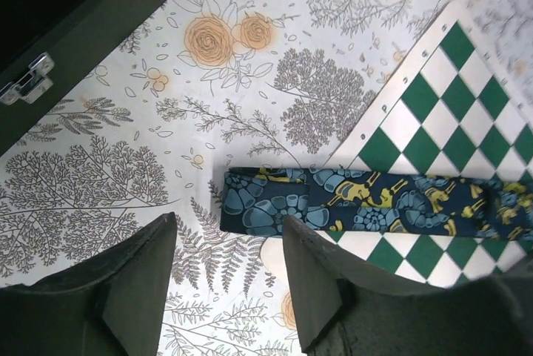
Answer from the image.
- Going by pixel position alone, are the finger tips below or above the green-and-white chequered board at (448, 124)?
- below
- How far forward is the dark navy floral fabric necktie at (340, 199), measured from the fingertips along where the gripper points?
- about 8.2 cm
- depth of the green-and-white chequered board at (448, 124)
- about 32.6 cm
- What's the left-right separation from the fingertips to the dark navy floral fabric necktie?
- right: 9.5 cm
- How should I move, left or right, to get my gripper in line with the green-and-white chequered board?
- right
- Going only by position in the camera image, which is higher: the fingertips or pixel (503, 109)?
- pixel (503, 109)
